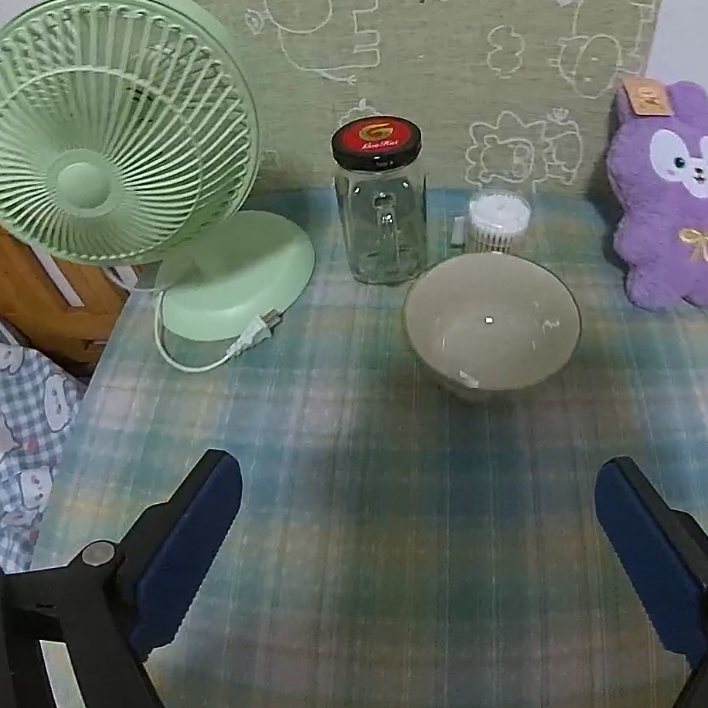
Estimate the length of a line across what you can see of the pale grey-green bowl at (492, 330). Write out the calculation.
Real span ≈ 12.5 cm
Edge pixels: (405, 329), (579, 316)
Apparent span = √((579 - 405)² + (329 - 316)²) = 174 px
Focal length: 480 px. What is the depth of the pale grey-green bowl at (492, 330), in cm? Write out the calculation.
Depth = focal length × real span / apparent span = 480 × 12.5 / 174 = 34.5 cm
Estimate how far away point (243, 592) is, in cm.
27.0
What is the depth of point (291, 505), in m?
0.312
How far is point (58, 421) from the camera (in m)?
0.615
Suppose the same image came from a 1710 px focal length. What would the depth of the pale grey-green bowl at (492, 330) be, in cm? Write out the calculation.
Depth = focal length × real span / apparent span = 1710 × 12.5 / 174 = 122.8 cm
